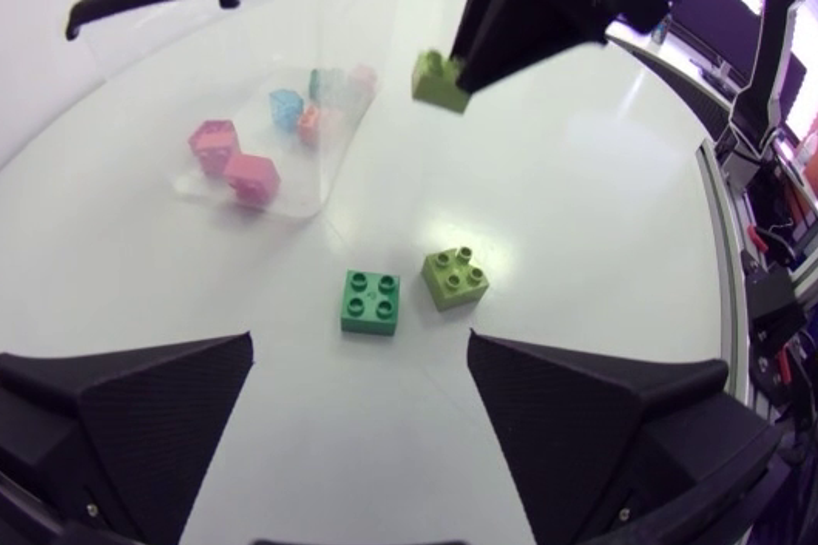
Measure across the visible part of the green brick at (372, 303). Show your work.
True size ≈ 3.0 cm
Edge pixels: (343, 300), (396, 306)
Size in the image = √((396 - 343)² + (306 - 300)²) = 53 px
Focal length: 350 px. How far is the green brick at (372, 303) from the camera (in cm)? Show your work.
Depth = focal length × true size / size in the image = 350 × 3.0 / 53 = 19.8 cm
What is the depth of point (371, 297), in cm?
19.8
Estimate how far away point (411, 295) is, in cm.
22.0
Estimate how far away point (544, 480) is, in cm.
5.8
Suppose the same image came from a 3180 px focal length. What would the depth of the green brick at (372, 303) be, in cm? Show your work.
Depth = focal length × true size / size in the image = 3180 × 3.0 / 53 = 180.0 cm
